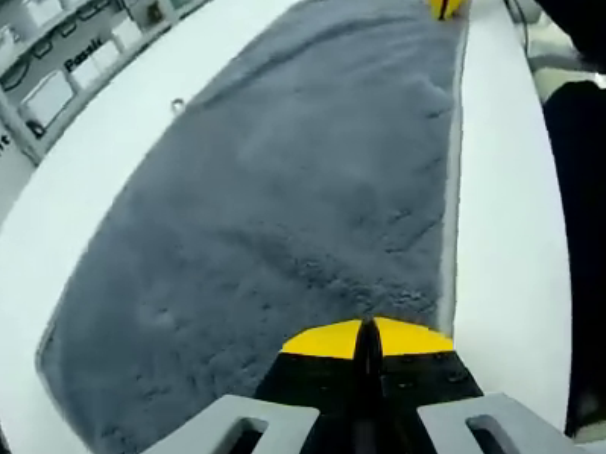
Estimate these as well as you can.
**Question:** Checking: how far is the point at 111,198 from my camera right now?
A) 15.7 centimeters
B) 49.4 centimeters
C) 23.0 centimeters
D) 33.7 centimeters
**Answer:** D

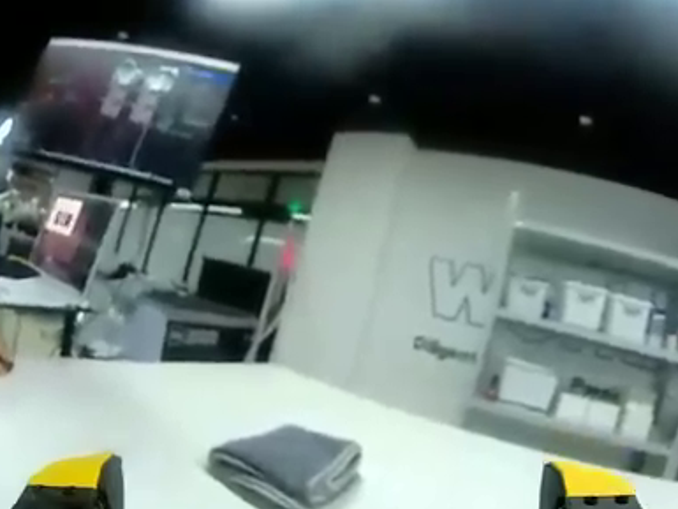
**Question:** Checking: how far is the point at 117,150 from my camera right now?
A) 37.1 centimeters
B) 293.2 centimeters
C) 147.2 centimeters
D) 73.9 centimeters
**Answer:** D

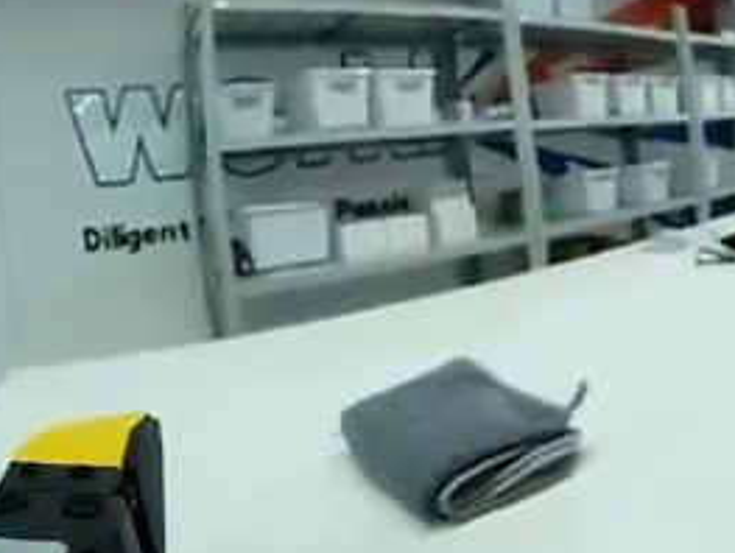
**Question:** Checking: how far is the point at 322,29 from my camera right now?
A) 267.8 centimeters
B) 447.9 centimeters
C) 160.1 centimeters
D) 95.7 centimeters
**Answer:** A

